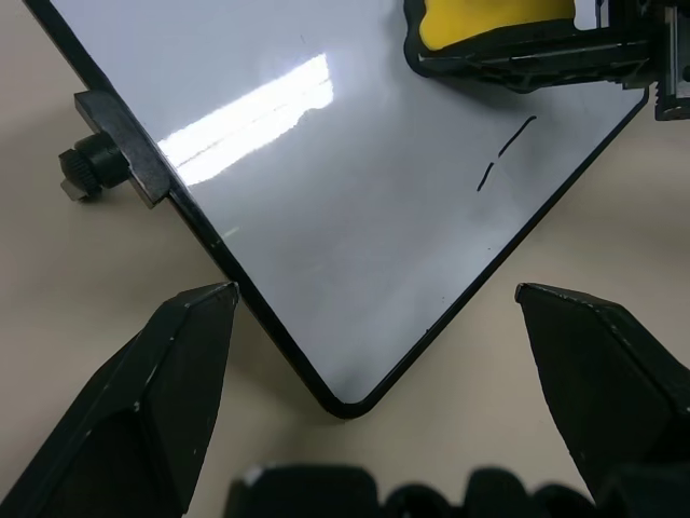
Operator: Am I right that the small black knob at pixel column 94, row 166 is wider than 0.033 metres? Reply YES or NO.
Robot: NO
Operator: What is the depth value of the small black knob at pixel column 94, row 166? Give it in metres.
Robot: ~0.102 metres
